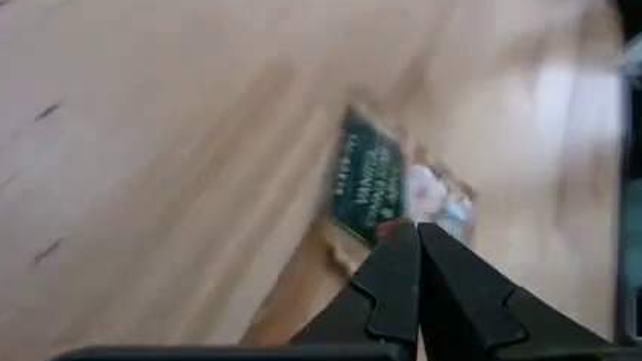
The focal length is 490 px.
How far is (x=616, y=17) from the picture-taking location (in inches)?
21.16

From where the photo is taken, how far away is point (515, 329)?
6.0 cm

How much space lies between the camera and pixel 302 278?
141mm

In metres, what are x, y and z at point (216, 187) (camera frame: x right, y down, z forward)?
(-0.026, 0.002, 0.128)

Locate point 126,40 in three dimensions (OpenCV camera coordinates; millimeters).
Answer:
(-45, -33, 120)

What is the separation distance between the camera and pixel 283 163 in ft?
0.475

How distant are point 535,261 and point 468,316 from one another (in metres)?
0.200

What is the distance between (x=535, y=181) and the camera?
0.265m

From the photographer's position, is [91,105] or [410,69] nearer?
[91,105]

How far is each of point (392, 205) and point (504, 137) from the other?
0.369ft

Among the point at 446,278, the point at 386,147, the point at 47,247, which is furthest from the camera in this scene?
the point at 386,147

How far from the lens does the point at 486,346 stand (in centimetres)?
5.9

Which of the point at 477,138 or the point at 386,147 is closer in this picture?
the point at 386,147

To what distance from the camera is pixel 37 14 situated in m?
0.108

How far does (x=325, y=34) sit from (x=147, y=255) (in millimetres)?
96

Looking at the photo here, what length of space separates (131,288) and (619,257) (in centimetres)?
34.3

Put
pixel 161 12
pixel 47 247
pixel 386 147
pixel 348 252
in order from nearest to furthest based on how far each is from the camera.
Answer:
1. pixel 47 247
2. pixel 161 12
3. pixel 348 252
4. pixel 386 147

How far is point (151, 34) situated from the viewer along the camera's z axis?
0.409 ft

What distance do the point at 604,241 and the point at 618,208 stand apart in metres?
0.058

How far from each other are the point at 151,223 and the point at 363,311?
6.6 centimetres

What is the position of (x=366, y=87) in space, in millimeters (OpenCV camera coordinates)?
(17, -34, 179)

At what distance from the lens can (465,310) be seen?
67mm

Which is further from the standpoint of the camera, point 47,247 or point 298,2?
point 298,2
